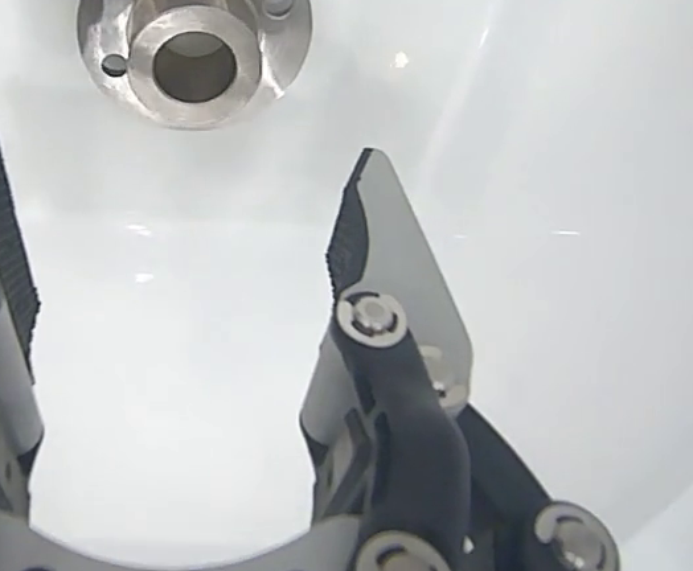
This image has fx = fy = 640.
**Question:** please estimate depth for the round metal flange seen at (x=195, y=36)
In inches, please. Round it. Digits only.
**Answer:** 5

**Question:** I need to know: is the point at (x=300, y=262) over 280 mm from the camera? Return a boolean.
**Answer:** false

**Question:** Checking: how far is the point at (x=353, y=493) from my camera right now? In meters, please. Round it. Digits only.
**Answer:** 0.08

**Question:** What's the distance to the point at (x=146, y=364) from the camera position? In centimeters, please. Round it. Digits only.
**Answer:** 25

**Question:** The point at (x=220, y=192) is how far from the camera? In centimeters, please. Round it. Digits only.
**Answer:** 19

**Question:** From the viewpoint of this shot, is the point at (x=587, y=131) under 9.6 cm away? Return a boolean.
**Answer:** false

